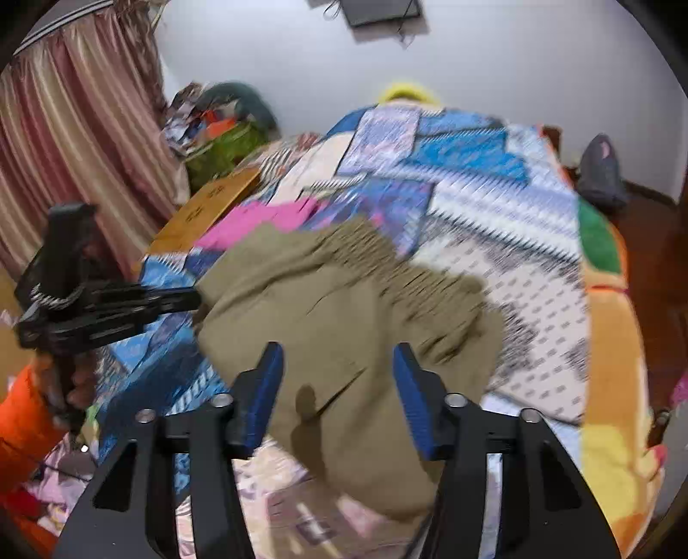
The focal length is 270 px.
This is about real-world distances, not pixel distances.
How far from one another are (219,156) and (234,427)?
69.16 inches

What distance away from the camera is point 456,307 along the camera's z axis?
0.18m

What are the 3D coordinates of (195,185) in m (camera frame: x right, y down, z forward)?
(-1.035, -0.735, 1.662)

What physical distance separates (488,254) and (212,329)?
1.025 feet

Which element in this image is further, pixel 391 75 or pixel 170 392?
pixel 391 75

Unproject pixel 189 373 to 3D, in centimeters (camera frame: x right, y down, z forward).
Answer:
(-13.6, 8.2, 21.0)

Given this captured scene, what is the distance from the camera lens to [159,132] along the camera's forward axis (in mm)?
1370

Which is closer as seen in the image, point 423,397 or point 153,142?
point 423,397

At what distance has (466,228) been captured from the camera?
1.003 feet

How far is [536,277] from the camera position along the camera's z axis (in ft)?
0.83

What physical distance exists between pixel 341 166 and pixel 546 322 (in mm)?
537

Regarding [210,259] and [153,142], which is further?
[153,142]

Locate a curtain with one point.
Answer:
[73, 142]

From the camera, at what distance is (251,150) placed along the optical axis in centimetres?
158.5

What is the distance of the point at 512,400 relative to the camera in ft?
0.55

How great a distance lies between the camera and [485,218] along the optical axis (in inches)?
12.07

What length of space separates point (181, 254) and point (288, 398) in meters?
0.43

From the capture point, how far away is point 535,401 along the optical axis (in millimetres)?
169
